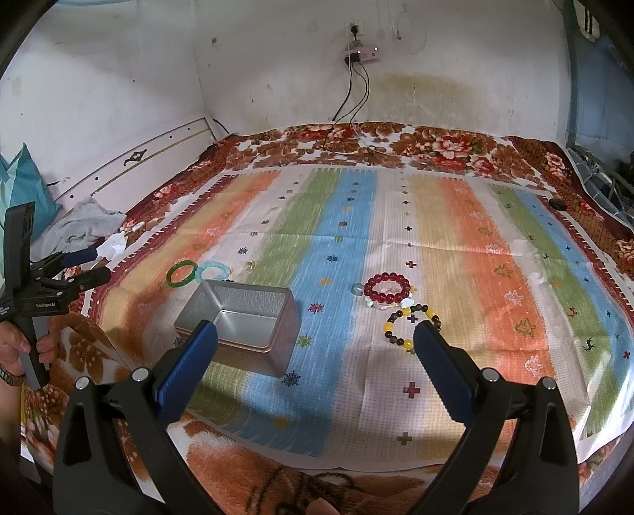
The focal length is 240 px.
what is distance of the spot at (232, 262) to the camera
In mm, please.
483mm
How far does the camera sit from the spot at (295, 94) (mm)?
1109mm
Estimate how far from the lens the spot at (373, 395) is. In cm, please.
24.4cm
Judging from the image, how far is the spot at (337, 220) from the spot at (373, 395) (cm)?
40.0cm
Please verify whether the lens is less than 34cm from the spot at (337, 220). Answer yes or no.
no
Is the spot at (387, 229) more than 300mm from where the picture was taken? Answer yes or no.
yes
